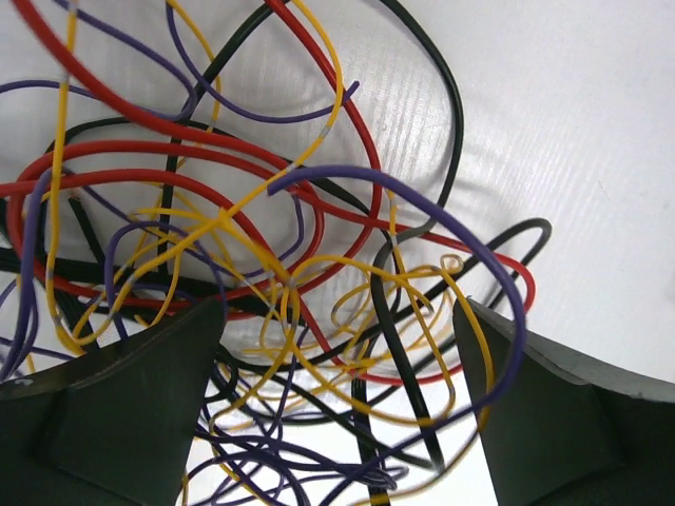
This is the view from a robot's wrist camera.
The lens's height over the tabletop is 0.148 m.
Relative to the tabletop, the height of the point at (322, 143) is 0.000 m.
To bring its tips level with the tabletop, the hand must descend 0.019 m.
